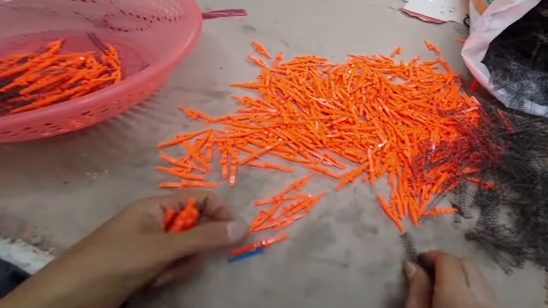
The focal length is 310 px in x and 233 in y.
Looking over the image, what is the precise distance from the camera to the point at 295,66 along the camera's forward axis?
432 millimetres

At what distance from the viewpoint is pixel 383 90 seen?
15.78 inches

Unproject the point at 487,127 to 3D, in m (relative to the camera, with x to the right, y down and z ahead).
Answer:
(0.282, -0.033, 0.383)

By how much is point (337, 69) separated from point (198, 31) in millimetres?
195

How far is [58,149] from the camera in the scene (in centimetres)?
39.3

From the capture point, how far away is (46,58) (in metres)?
0.401

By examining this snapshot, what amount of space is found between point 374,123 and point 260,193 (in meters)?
0.165

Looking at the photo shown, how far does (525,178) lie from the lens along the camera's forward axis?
13.51 inches

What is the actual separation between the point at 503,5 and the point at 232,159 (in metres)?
0.398

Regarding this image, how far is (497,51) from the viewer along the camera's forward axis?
0.425m

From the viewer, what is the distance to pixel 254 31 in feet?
1.537

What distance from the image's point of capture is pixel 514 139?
1.166 ft

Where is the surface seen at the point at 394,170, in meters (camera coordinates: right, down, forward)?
(0.137, 0.029, 0.372)

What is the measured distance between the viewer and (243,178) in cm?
37.3

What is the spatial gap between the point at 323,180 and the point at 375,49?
285mm

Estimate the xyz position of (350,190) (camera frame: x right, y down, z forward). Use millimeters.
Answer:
(82, 52, 366)

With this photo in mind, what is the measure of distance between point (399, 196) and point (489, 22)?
303mm
